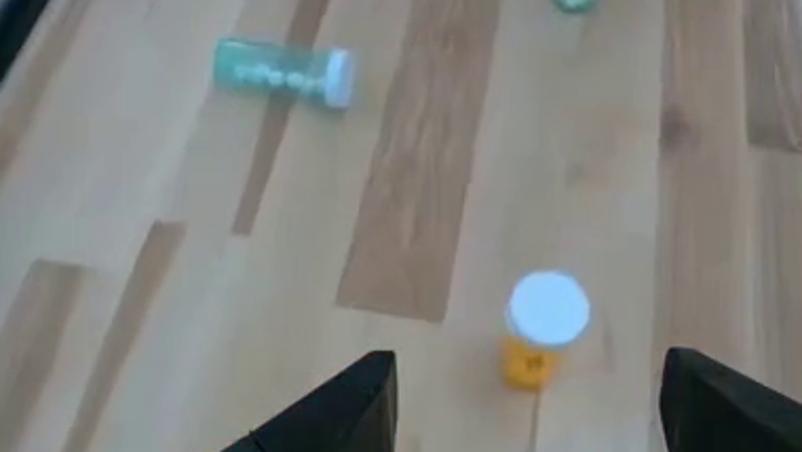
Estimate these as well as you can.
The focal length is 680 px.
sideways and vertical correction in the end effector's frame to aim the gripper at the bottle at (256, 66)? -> Left by 110 millimeters, up by 30 millimeters.
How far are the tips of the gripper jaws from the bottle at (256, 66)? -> 260 millimeters.
